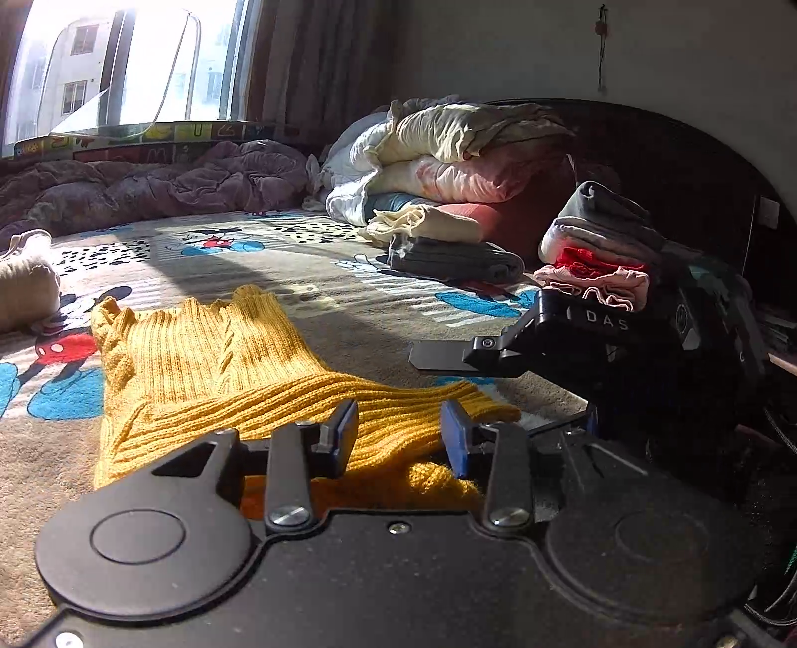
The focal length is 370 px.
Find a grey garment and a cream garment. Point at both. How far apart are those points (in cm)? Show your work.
Grey garment: at (427, 257), depth ~ 66.3 cm
Cream garment: at (424, 221), depth ~ 61.9 cm
Offset in the image plane ~ 5.6 cm
Depth offset = 66.3 - 61.9 = 4.4 cm
Distance = sqrt(offset in the image plane**2 + depth offset**2) = sqrt(5.6**2 + 4.4**2) = 7.1 cm
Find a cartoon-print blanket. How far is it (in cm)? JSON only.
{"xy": [358, 313], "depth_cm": 44.5}
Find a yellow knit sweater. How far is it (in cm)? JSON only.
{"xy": [187, 372], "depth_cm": 25.3}
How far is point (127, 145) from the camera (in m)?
1.179
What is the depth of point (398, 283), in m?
0.582
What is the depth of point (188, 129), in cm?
134.1
